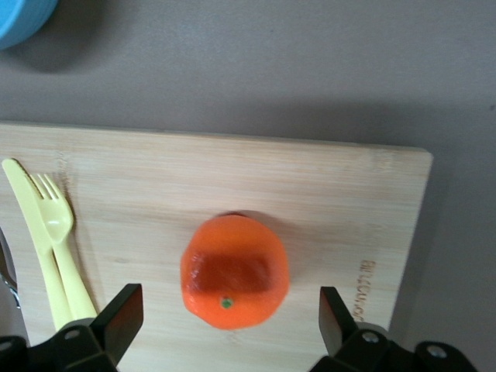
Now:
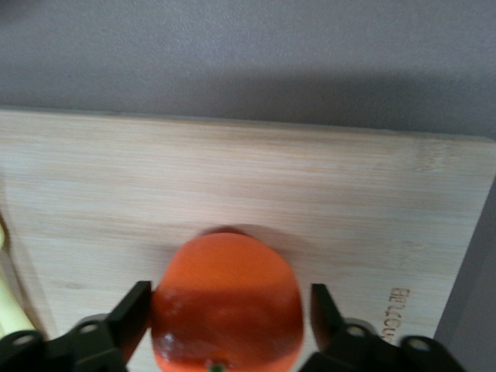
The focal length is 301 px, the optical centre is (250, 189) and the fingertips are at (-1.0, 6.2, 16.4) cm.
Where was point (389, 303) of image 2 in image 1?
[360, 273]
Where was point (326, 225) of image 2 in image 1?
[311, 211]
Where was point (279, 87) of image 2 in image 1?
[277, 112]
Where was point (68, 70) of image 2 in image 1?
[127, 100]
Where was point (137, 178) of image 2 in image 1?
[174, 177]
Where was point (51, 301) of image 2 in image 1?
[102, 273]
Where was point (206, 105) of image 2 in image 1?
[225, 124]
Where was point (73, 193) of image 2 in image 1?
[126, 188]
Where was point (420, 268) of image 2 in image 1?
[381, 244]
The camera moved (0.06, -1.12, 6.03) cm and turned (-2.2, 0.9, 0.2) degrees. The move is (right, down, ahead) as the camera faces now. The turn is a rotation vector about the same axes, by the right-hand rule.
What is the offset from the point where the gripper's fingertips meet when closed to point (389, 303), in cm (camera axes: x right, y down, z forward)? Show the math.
Match in image 1: (360, 273)
Lens distortion: small
Corrected for the turn = (360, 273) rotated by (2.2, -0.9, -0.2) degrees = (354, 260)
Disparity in y = 260 - 303 = -43 px
Pixels from centre = 260 - 189 = 71 px
Depth = (focal length * move down - pixels from centre * move ahead) / disparity = (301 * (-1.12) - 71 * 6.03) / (-43) = (-337.12 - 428.13) / (-43) = -765.25 / (-43) = 17.8 cm
Right of the camera = (x - centre x) * depth / focal length = (389 - 250) * 17.8 / 301 = 8.2 cm
Down from the camera = (y - centre y) * depth / focal length = (303 - 189) * 17.8 / 301 = 6.7 cm
Offset = (right, down, depth) - fingertips = (8.2, 6.7, 17.8) - (-1.0, 6.2, 16.4) = (9.2, 0.5, 1.4) cm
Between the fingers? no
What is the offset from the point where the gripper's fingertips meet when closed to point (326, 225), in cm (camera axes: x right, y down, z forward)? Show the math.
Match in image 1: (311, 211)
Lens distortion: small
Corrected for the turn = (311, 211) rotated by (2.2, -0.9, -0.2) degrees = (306, 199)
Disparity in y = 199 - 225 = -26 px
Pixels from centre = 199 - 189 = 10 px
Depth = (focal length * move down - pixels from centre * move ahead) / disparity = (301 * (-1.12) - 10 * 6.03) / (-26) = (-337.12 - 60.3) / (-26) = -397.42 / (-26) = 15.3 cm
Right of the camera = (x - centre x) * depth / focal length = (326 - 250) * 15.3 / 301 = 3.9 cm
Down from the camera = (y - centre y) * depth / focal length = (225 - 189) * 15.3 / 301 = 1.8 cm
Offset = (right, down, depth) - fingertips = (3.9, 1.8, 15.3) - (-1.0, 6.2, 16.4) = (4.9, -4.4, -1.1) cm
Between the fingers? no
